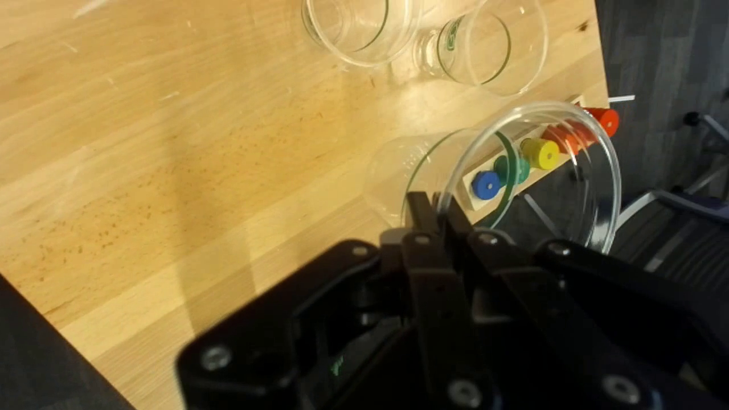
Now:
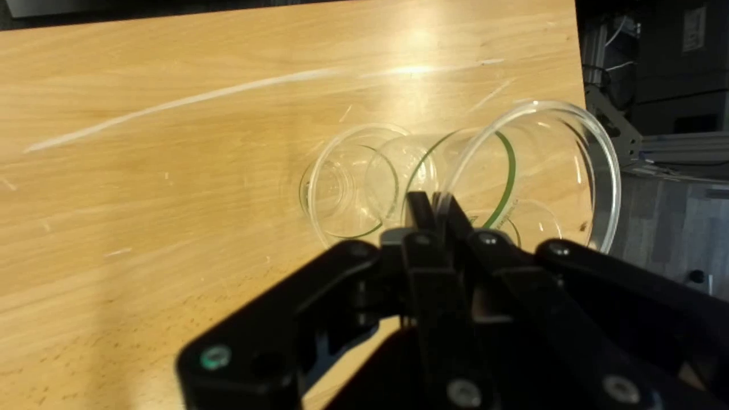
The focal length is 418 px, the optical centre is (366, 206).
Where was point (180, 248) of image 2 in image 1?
[216, 87]
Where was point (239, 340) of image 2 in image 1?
on the gripper
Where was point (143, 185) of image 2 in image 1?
[172, 35]
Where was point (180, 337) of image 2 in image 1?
[234, 161]
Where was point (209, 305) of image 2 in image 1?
[251, 133]
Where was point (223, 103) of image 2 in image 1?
out of view
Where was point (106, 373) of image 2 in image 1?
[188, 193]
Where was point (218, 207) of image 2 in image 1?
[238, 47]
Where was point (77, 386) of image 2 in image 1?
[170, 203]
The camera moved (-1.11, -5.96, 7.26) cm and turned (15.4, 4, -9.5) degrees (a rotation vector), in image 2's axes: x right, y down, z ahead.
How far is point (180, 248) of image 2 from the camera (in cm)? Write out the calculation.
Same point in image 1: (216, 87)
Lens distortion: small
Corrected for the turn = (216, 87) rotated by (-15.4, -4, 9.5) degrees = (202, 176)
Parallax in y = 176 - 248 = -72 px
Pixels from centre = 176 - 206 = -30 px
Depth = (focal length * move down - pixels from centre * move ahead) / parallax = (418 * (-5.96) - (-30) * 7.26) / (-72) = (-2491.28 - (-217.8)) / (-72) = -2273.48 / (-72) = 31.6 cm
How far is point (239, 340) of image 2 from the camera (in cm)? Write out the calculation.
Same point in image 1: it moves with the camera, so can't triangulate
Depth ≈ 8.6 cm
